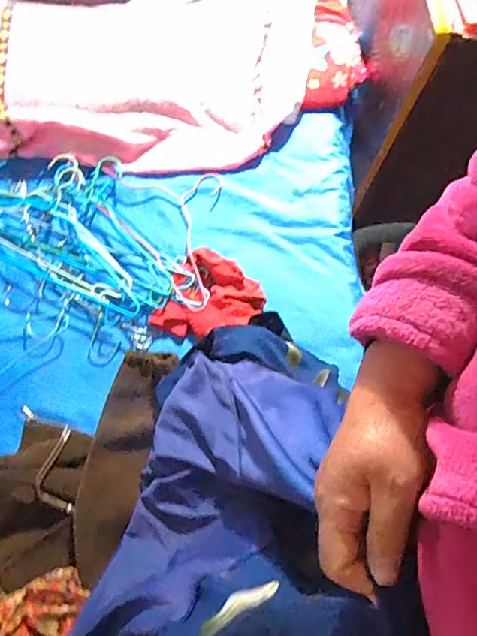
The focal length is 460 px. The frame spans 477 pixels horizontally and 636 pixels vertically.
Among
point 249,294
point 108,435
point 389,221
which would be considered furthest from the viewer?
point 389,221

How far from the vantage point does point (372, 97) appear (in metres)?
0.940

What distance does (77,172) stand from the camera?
0.864 meters

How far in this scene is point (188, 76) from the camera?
0.913m

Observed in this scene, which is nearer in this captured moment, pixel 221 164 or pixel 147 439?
pixel 147 439

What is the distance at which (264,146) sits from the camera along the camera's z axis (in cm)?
89.1

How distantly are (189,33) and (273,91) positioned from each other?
0.236 metres

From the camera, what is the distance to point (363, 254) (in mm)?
1396

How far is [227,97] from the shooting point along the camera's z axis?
0.895 m

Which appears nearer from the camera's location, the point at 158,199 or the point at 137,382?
the point at 137,382

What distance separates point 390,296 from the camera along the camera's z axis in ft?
1.027

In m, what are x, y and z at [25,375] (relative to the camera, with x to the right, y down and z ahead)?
(-0.365, 0.099, 0.778)

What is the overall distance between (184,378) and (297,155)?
485 millimetres

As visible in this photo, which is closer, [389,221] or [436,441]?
[436,441]

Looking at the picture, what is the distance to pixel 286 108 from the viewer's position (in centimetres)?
89.7

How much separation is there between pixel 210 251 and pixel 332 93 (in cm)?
39.7

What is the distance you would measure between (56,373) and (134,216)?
32.0cm

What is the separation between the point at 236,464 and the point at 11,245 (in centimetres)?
57.8

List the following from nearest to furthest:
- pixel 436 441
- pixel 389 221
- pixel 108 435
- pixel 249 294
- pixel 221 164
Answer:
pixel 436 441
pixel 108 435
pixel 249 294
pixel 221 164
pixel 389 221

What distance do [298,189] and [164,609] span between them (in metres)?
0.712

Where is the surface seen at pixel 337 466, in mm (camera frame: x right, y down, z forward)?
(62, 93, 291)

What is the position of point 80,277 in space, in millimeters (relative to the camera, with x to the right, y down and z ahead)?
(-284, -72, 820)

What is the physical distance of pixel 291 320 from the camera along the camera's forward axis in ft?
2.633
